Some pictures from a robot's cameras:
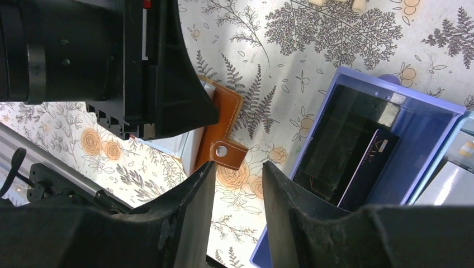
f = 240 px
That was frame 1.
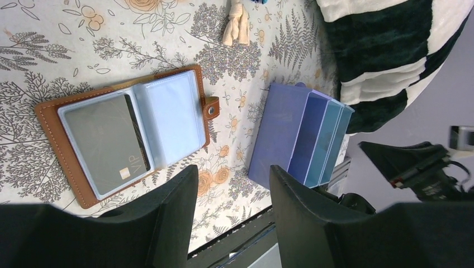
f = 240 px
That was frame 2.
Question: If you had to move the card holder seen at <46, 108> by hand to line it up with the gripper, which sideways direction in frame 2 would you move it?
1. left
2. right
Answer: 2.

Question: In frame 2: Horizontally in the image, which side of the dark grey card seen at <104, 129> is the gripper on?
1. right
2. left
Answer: 1.

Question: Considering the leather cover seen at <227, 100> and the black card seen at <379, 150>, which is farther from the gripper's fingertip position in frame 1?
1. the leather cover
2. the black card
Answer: 2.

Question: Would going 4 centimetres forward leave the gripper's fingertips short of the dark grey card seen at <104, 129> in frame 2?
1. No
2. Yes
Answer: 2.

